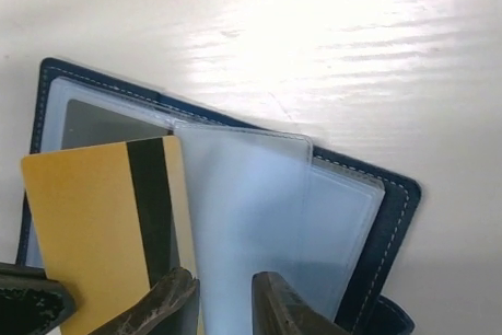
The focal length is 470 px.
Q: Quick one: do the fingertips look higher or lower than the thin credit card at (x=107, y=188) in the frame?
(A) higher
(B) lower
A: (B)
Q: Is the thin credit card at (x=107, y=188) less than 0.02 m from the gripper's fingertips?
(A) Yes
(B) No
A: (B)
